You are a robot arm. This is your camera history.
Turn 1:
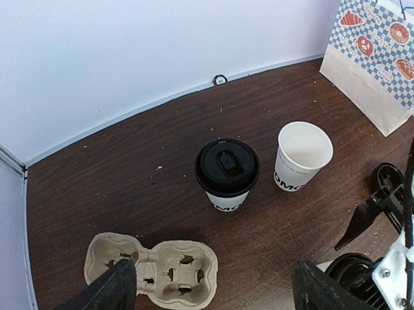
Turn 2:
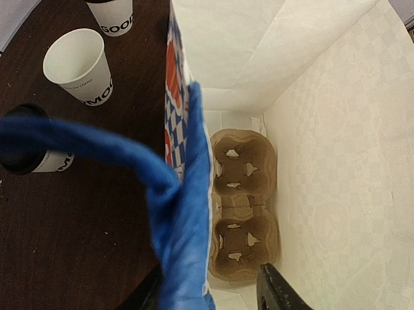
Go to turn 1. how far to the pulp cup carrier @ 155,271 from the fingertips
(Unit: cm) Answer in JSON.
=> {"value_cm": 24}
